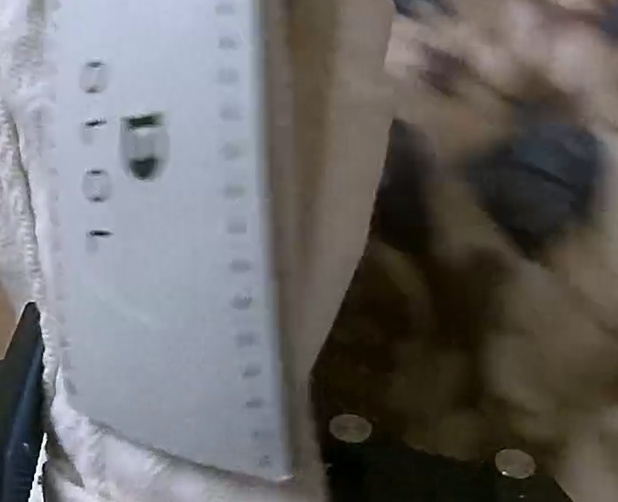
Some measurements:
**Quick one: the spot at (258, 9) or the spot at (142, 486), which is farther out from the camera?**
The spot at (142, 486)

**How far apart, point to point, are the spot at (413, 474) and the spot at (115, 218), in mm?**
About 55 millimetres

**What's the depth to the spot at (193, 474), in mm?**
About 71 millimetres

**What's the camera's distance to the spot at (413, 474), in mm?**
About 78 millimetres

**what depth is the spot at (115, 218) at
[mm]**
About 66 millimetres

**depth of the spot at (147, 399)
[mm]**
About 69 millimetres

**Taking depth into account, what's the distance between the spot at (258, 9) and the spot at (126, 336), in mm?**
About 42 millimetres

